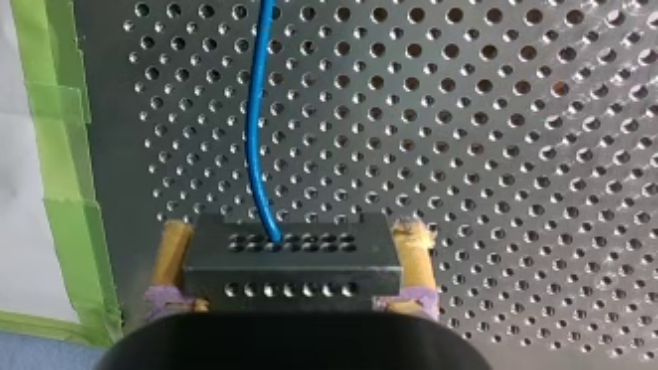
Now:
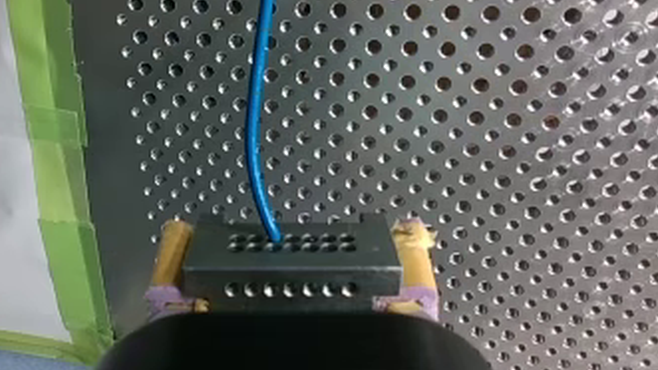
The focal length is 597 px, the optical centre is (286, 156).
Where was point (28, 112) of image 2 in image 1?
[31, 90]
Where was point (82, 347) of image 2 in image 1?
[90, 327]
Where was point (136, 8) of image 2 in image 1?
out of view
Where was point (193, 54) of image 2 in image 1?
[196, 27]
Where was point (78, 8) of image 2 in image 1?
out of view
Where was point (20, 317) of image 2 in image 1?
[28, 298]
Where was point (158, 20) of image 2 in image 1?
out of view
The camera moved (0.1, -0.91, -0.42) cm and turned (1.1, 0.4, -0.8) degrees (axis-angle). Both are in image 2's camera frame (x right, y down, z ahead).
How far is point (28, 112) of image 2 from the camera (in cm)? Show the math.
In image 1: (31, 90)
Lens distortion: small
With the camera's turn undone = (31, 90) rotated by (-1.1, -0.4, 0.8) degrees = (27, 98)
Parallax in y = 98 - 112 = -14 px
Pixels from centre = 98 - 156 = -58 px
Depth = (focal length * move down - pixels from centre * move ahead) / parallax = (597 * (-0.91) - (-58) * (-0.42)) / (-14) = (-543.27 - 24.36) / (-14) = -567.63 / (-14) = 40.5 cm
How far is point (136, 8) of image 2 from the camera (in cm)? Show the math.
In image 1: out of view, so can't triangulate
Estimated depth: about 35.2 cm
